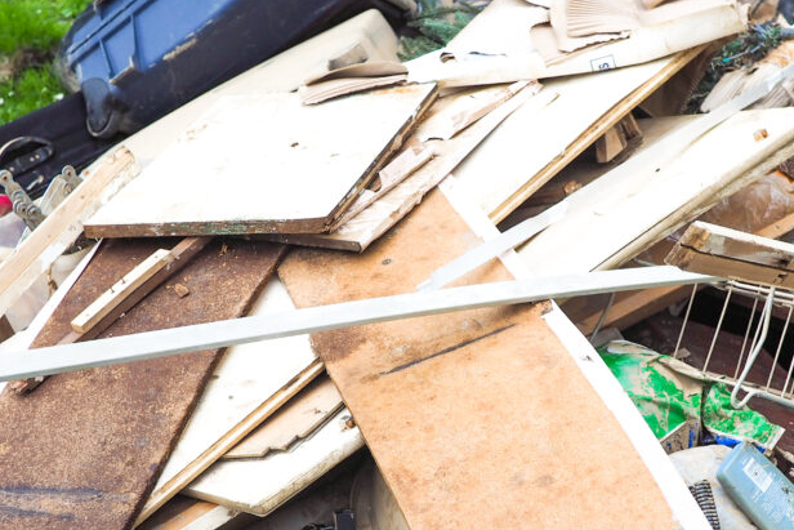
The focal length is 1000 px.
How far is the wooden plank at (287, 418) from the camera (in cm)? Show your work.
Endpoints: (230, 460), (330, 379)
Actual size ~ 33.9 cm
Size in the image = sqrt((330 - 230)**2 + (460 - 379)**2) = 129 px
Depth = focal length * actual size / size in the image = 1000 * 33.9 / 129 = 262.8 cm
